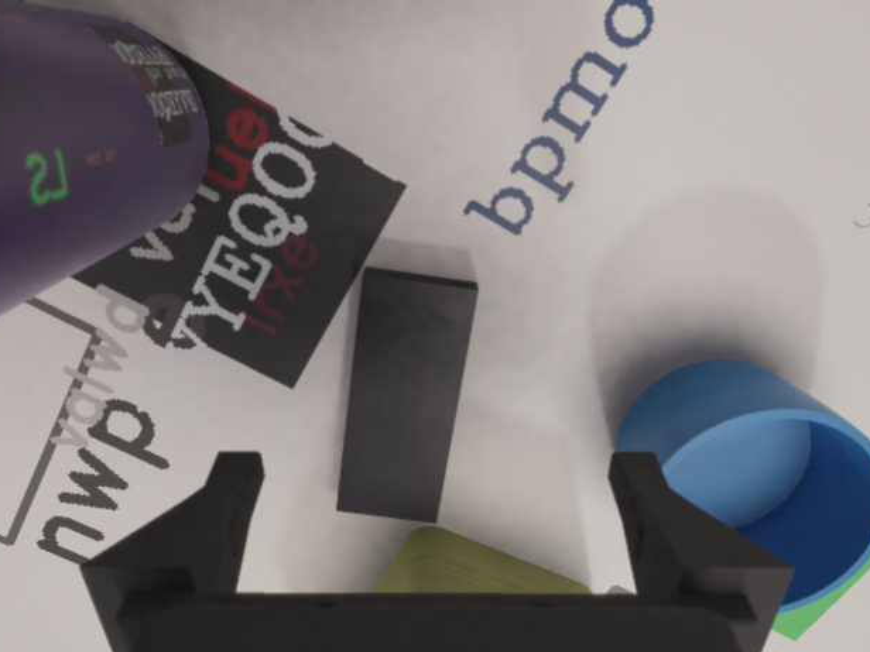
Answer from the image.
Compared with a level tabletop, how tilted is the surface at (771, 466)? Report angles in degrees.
0

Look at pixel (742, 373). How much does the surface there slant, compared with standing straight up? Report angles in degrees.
7

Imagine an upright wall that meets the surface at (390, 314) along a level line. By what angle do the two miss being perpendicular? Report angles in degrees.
0

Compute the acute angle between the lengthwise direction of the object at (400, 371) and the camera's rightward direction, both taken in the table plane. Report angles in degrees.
82

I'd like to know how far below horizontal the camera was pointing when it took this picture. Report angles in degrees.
69

